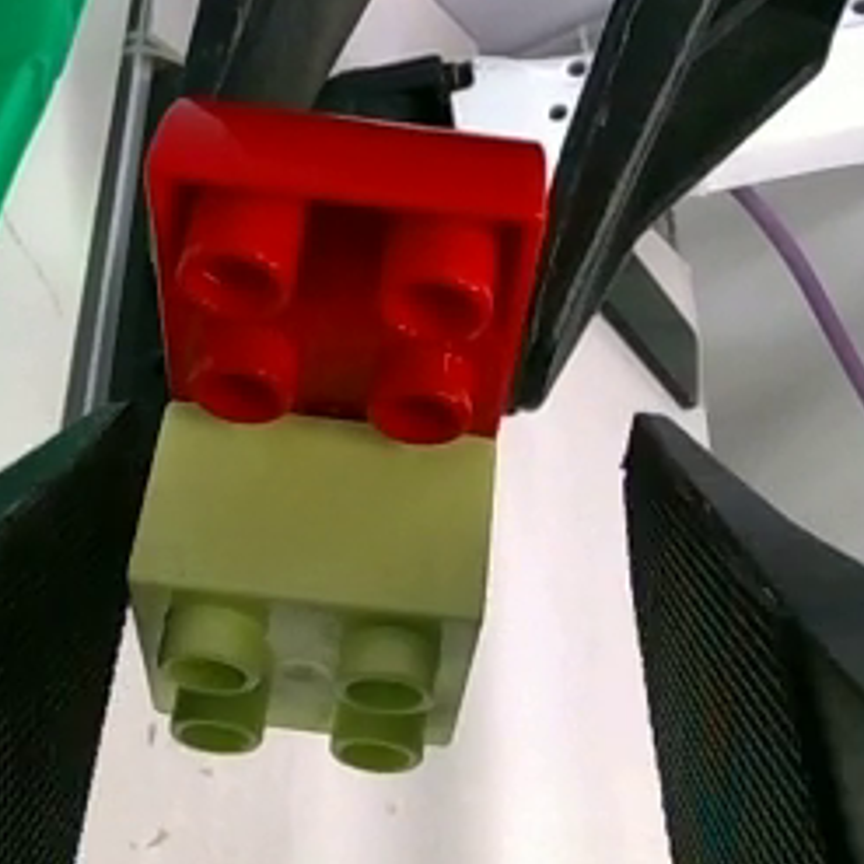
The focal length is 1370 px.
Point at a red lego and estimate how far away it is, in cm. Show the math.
Pixel: (348, 260)
Edge pixels: (154, 253), (525, 299)
Size in the image = √((525 - 154)² + (299 - 253)²) = 374 px
Physical size ≈ 3.2 cm
Depth = focal length · physical size / size in the image = 1370 · 3.2 / 374 = 11.7 cm
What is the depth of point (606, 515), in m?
0.85
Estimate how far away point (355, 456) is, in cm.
12.6
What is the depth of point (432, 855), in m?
0.61
